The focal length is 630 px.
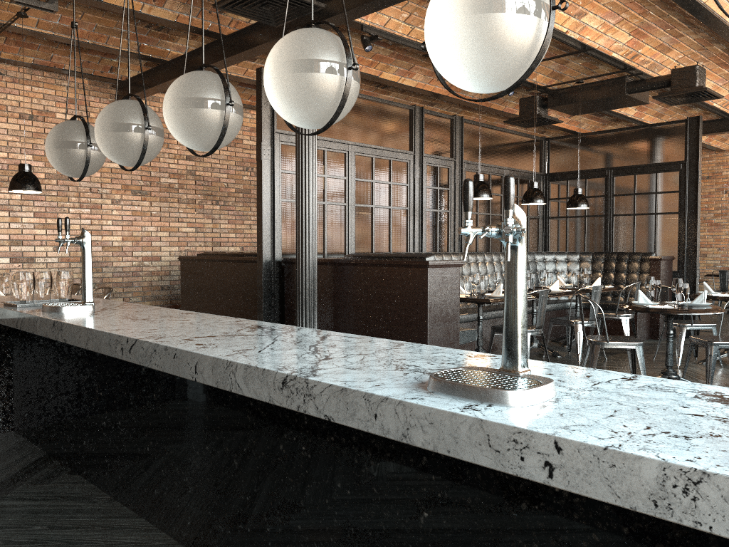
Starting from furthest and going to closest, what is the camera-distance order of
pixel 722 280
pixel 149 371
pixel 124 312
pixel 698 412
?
pixel 722 280 > pixel 124 312 > pixel 149 371 > pixel 698 412

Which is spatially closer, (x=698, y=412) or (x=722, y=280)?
(x=698, y=412)

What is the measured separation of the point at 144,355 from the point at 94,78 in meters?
7.08

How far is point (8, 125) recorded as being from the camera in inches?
308

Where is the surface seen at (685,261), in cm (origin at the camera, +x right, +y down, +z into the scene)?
(451, -17, 888)

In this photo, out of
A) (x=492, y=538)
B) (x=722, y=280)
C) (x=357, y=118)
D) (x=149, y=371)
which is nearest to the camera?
(x=492, y=538)

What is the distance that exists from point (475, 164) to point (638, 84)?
7.58ft

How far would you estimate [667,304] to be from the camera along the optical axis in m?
5.65

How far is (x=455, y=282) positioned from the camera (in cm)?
544

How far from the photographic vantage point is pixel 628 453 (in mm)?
1099

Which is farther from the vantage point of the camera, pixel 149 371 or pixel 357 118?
pixel 357 118

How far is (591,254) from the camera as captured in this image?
947cm

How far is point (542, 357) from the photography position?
731 cm

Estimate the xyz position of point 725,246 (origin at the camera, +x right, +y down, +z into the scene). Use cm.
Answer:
(826, -63, 1443)

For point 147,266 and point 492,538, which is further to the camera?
point 147,266

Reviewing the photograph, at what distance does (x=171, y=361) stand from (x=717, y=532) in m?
1.79

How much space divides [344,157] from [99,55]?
3434 millimetres

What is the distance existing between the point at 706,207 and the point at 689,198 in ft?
22.3

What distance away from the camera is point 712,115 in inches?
449

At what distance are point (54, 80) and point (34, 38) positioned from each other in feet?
3.08

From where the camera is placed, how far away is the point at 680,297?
528 centimetres

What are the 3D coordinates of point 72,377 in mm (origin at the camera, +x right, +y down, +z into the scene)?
(-1623, 581, 3514)

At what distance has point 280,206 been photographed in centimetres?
664
